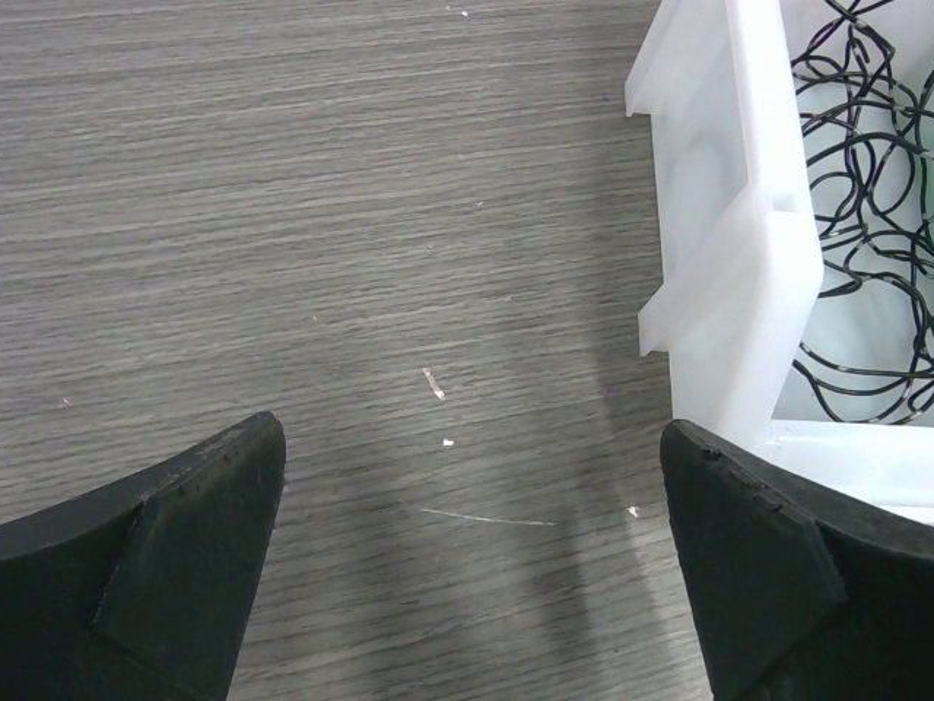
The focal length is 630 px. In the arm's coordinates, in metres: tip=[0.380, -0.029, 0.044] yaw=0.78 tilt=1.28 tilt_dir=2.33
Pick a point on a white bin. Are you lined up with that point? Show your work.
White bin: pixel (740, 249)
Going straight down, the gripper lands at: (464, 459)
Error right in the picture ≈ 0.051 m
Error up in the picture ≈ 0.027 m
Picture right, in the arm's axes = (cos(yaw), sin(yaw)) = (cos(0.78), sin(0.78)) = (0.711, 0.703)
Picture up, in the arm's axes = (-sin(yaw), cos(yaw)) = (-0.703, 0.711)
Move = error right × picture right + error up × picture up = 0.051 × (0.711, 0.703) + 0.027 × (-0.703, 0.711) = (0.017, 0.055) m
New position = tip + move = (0.380, -0.029) + (0.017, 0.055) = (0.397, 0.026) m
Length of the move = √(0.017² + 0.055²) = 0.058 m
Lined up (within 0.02 m)? 0.058 ≥ 0.02, so no
